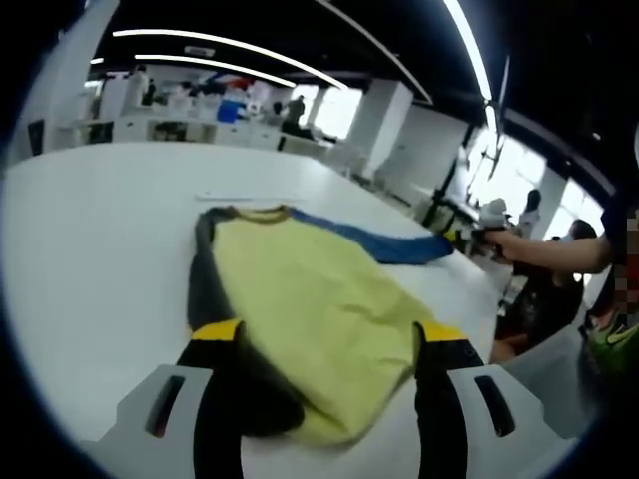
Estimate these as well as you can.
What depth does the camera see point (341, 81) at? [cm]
471.6 centimetres.
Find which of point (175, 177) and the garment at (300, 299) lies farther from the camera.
Point (175, 177).
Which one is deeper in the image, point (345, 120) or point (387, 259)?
Point (345, 120).
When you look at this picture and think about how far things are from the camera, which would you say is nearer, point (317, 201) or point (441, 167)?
Point (317, 201).
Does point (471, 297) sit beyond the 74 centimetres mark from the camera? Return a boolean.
False
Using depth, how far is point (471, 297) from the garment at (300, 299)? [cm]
42.9 centimetres.
